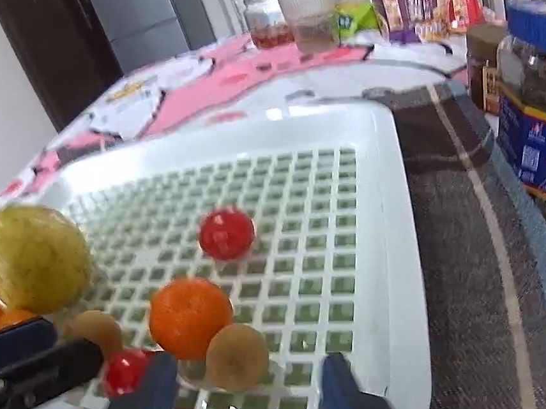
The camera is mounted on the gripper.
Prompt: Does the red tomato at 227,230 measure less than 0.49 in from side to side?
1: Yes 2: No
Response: 2

